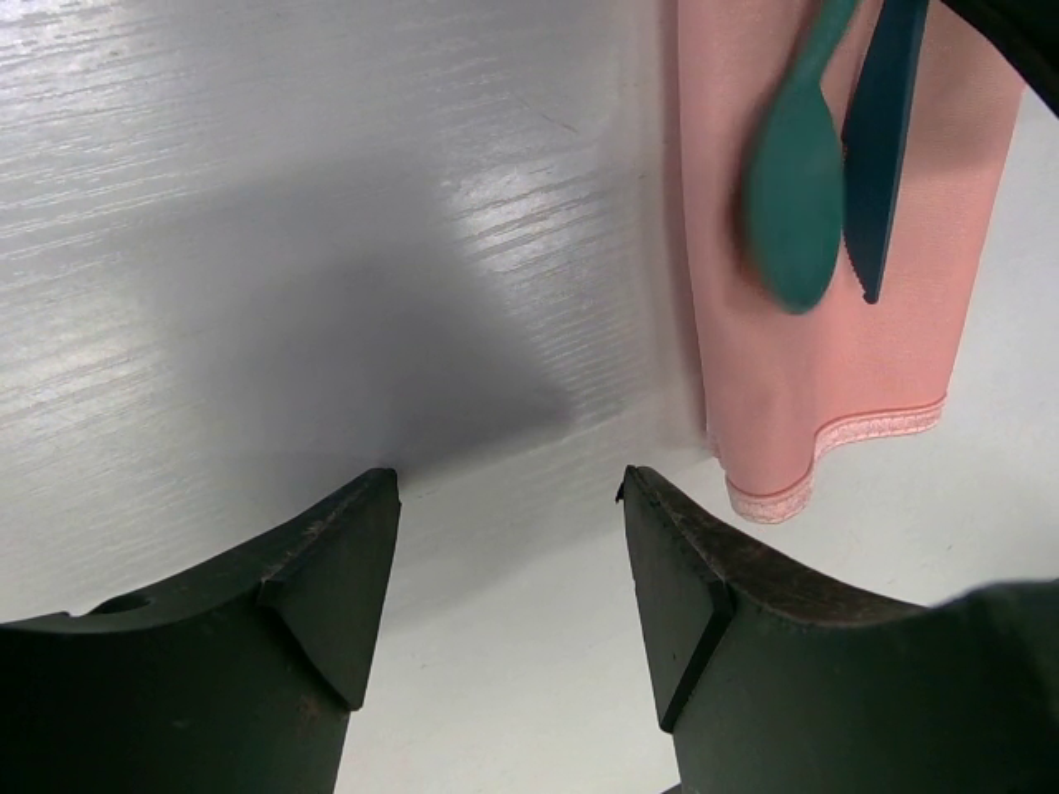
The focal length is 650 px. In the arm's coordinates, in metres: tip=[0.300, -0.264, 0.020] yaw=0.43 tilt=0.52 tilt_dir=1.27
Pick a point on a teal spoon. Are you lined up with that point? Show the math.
Teal spoon: at (791, 181)
Going straight down, the gripper lands at: (493, 451)
Offset right in the picture ≈ 0.060 m
Offset up in the picture ≈ 0.063 m
Picture right, in the arm's axes = (cos(yaw), sin(yaw)) = (cos(0.43), sin(0.43)) = (0.909, 0.417)
Picture up, in the arm's axes = (-sin(yaw), cos(yaw)) = (-0.417, 0.909)
Move = offset right × picture right + offset up × picture up = 0.060 × (0.909, 0.417) + 0.063 × (-0.417, 0.909) = (0.028, 0.082) m
Goal = tip + move = (0.300, -0.264) + (0.028, 0.082) = (0.328, -0.182) m
Distance to move = √(0.028² + 0.082²) = 0.087 m
Lined up (within 0.02 m)? 0.087 ≥ 0.02, so no
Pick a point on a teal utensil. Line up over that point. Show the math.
Teal utensil: at (881, 108)
Going straight down, the gripper lands at: (493, 451)
Offset right in the picture ≈ 0.085 m
Offset up in the picture ≈ 0.075 m
Picture right, in the arm's axes = (cos(yaw), sin(yaw)) = (cos(0.43), sin(0.43)) = (0.909, 0.417)
Picture up, in the arm's axes = (-sin(yaw), cos(yaw)) = (-0.417, 0.909)
Move = offset right × picture right + offset up × picture up = 0.085 × (0.909, 0.417) + 0.075 × (-0.417, 0.909) = (0.046, 0.104) m
Goal = tip + move = (0.300, -0.264) + (0.046, 0.104) = (0.346, -0.160) m
Distance to move = √(0.046² + 0.104²) = 0.114 m
Lined up before the move (within 0.02 m)? 0.114 ≥ 0.02, so no
